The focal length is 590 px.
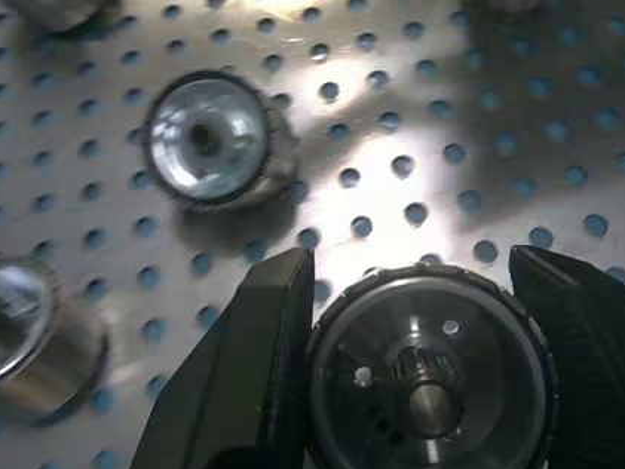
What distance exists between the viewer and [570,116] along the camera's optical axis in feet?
0.51

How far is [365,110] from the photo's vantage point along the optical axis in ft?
0.55

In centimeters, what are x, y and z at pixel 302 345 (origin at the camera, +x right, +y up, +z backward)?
(-0.1, -1.8, -9.3)

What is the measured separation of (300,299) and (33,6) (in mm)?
144

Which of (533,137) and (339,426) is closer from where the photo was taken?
(339,426)

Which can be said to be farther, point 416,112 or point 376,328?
point 416,112

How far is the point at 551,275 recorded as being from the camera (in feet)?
0.31

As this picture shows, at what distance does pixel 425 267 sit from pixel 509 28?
0.371 ft

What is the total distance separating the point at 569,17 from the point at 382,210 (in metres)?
0.08

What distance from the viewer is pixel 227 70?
18.1 cm

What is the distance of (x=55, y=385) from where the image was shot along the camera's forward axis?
0.14 m

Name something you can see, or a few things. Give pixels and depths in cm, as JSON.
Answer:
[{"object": "metal roller", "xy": [428, 399], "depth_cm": 8.2}]

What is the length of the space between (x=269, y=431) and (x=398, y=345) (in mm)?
28

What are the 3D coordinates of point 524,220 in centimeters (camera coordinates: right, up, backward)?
(5.5, 0.4, -14.6)

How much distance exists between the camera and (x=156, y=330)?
153mm

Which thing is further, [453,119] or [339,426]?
[453,119]

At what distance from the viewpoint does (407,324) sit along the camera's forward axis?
8.7cm

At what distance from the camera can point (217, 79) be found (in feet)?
0.47
